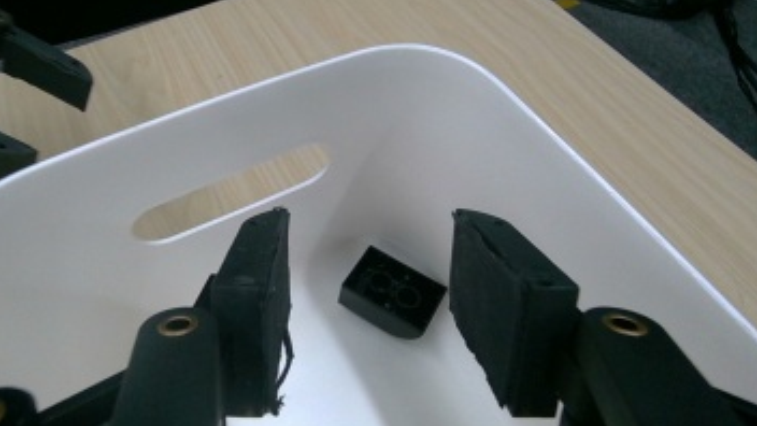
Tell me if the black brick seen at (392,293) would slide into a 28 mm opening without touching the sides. no
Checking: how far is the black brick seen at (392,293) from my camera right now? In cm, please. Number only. 23.8
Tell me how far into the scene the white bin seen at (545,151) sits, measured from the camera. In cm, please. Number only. 14.3
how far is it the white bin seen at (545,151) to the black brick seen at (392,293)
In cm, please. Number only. 11.7
